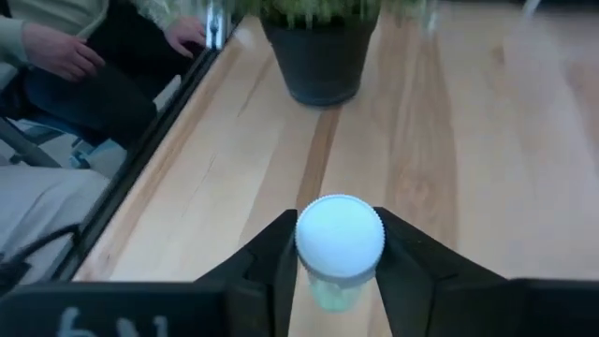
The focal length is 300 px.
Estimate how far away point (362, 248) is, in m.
0.085
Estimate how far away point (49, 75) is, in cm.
72.9
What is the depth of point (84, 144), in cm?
98.1
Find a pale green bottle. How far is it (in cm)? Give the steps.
Pixel: (339, 238)
Endpoints: (303, 265), (383, 234)
Span in the image = √((383 − 303)² + (265 − 234)²) = 86 px
True span ≈ 2.5 cm
Depth = focal length × true span ÷ span in the image = 300 × 2.5 ÷ 86 = 8.7 cm
